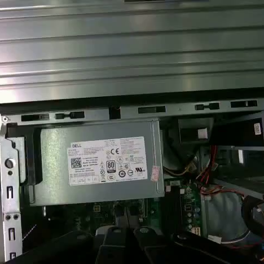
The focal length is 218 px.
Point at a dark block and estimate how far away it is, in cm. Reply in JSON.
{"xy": [236, 134], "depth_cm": 27.3}
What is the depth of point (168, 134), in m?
0.366
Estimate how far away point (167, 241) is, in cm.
10.5
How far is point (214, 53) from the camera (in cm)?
38.6
